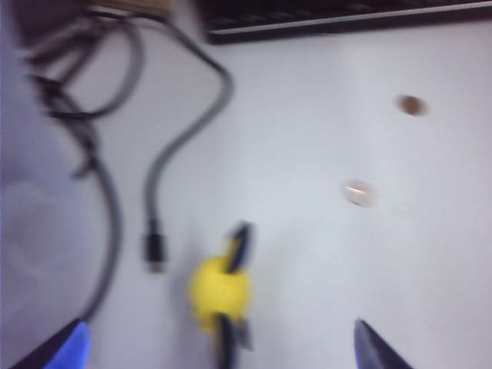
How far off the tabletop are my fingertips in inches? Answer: About 4.2 in.
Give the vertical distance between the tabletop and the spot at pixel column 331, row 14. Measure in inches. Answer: About 0.8 in.
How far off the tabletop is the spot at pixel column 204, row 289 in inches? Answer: About 1.8 in.
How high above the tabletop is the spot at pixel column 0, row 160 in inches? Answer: About 1.2 in.
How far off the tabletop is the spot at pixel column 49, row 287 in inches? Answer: About 0.8 in.
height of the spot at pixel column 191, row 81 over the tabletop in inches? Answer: About 0.0 in.
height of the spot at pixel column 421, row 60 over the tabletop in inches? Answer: About 0.0 in.
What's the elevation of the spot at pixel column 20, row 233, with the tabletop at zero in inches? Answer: About 0.9 in.
